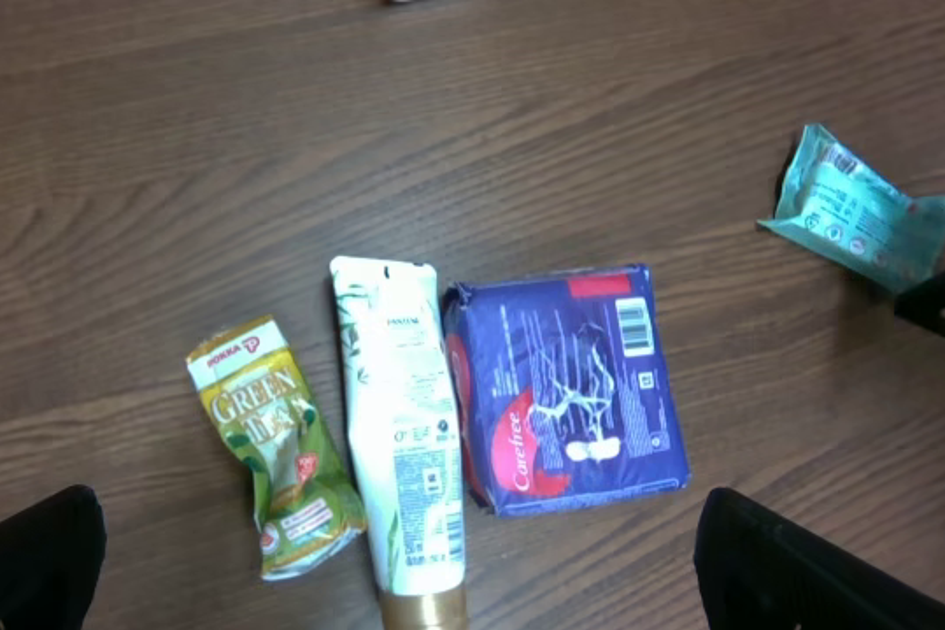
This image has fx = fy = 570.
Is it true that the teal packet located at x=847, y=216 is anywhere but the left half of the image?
yes
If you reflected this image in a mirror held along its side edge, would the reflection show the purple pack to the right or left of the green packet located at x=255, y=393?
left
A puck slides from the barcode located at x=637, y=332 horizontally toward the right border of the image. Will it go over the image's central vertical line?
no
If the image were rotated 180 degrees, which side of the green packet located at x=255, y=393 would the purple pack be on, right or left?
left
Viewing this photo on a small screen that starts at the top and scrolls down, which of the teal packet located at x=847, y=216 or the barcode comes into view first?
the teal packet
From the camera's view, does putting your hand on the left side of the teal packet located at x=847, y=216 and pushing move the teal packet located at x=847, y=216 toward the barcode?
no
